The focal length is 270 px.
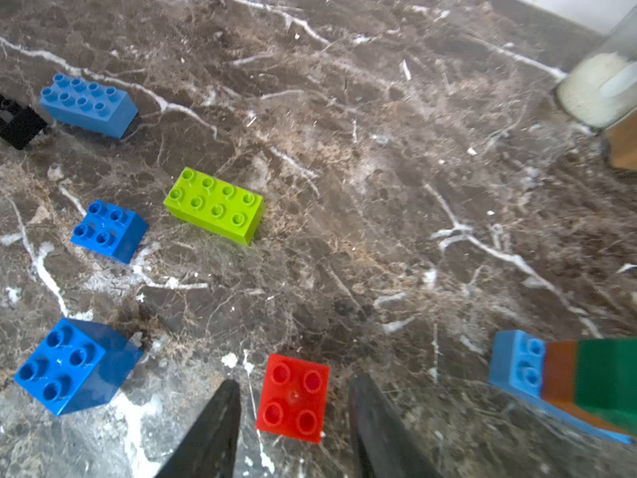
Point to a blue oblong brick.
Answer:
(89, 106)

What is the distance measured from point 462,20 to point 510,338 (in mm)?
326

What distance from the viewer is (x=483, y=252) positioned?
8.47 inches

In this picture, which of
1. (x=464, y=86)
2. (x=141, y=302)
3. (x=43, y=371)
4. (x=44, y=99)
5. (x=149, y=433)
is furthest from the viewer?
(x=464, y=86)

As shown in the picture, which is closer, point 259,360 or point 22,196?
point 259,360

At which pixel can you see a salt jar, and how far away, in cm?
(610, 82), 24.8 cm

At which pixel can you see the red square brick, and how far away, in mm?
[293,399], 132 mm

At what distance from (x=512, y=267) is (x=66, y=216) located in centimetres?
33.9

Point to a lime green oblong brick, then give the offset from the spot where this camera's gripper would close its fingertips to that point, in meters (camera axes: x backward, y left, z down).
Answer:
[215,204], offset (-0.085, 0.064, -0.072)

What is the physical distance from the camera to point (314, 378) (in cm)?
13.5

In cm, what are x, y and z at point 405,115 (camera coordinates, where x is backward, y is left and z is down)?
(-25.8, -8.0, -10.8)

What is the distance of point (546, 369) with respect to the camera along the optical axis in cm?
16.6

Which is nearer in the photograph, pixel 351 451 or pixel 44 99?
pixel 351 451

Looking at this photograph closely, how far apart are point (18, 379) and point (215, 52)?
28.6cm

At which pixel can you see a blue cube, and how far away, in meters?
(74,367), 0.120 meters

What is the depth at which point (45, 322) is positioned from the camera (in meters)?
0.162

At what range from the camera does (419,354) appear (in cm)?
18.3

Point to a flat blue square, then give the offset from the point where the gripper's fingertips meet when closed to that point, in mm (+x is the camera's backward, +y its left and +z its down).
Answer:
[108, 229], offset (-74, 135, -56)

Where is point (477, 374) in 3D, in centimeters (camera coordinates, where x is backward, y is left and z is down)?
(-18.3, -10.2, 8.2)

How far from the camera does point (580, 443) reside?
17.6 centimetres

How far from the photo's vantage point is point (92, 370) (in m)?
0.124

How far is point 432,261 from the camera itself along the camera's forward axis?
20.8cm

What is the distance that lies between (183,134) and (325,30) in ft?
0.626
